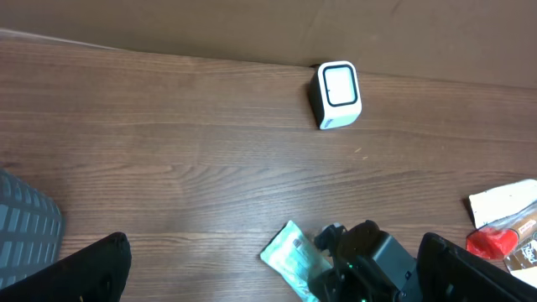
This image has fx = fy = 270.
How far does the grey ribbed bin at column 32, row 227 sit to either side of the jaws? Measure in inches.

left 12.0

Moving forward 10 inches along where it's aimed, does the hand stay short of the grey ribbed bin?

no

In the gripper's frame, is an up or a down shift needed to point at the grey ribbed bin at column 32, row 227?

down

